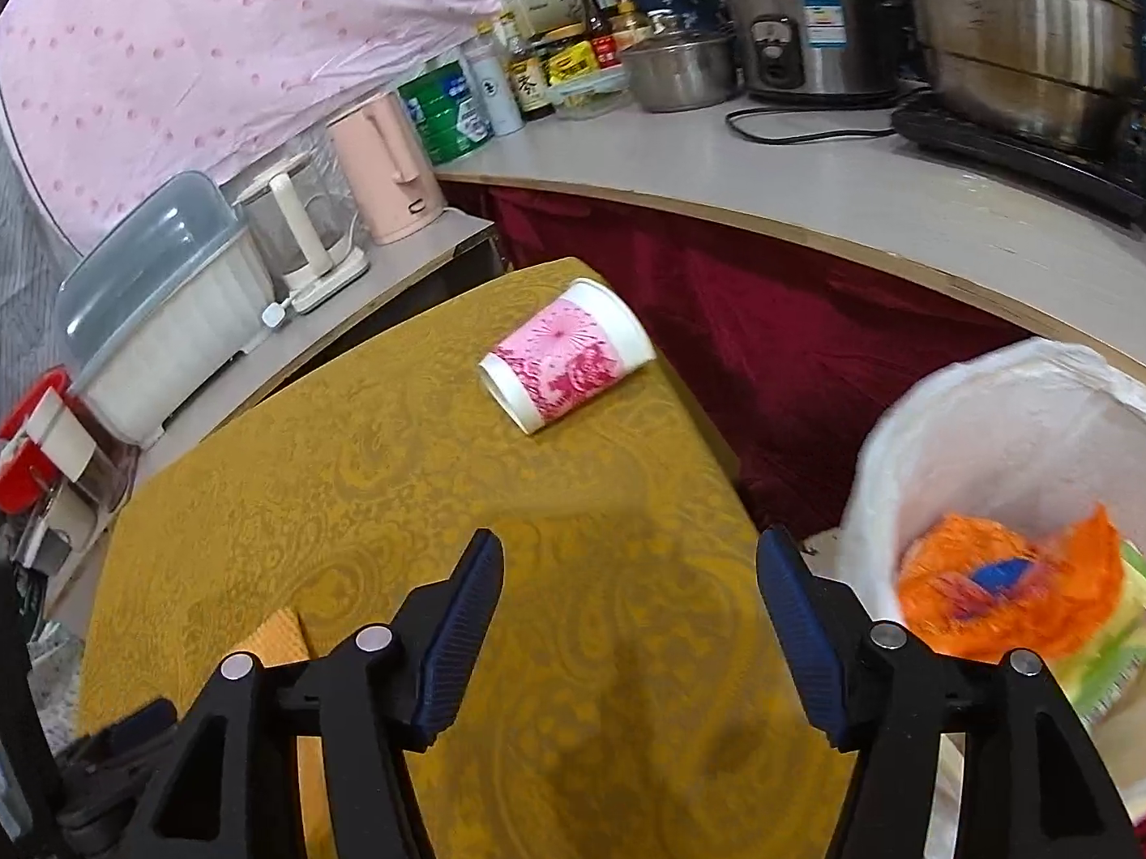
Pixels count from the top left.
hey, quick one: which side does the white-lined bin near 1056,427 need to scoot toward to be centred horizontally in the picture?
1. left 2. right

1

Is the white-lined bin near 1056,427 positioned on the right or on the left of the pink paper cup near 565,368, as seen in the image?
1. right 2. left

1

Would the gripper, opening to 11cm, be wide enough for the pink paper cup near 565,368?
1. Yes 2. No

1

